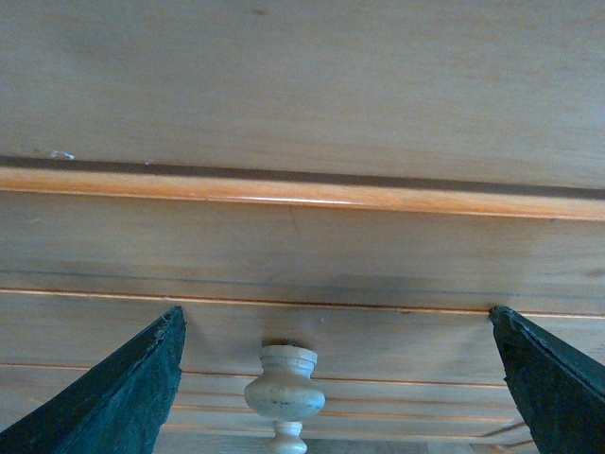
offset from gripper axis to the round pale knob at x=285, y=386 ... Left 1 cm; down 2 cm
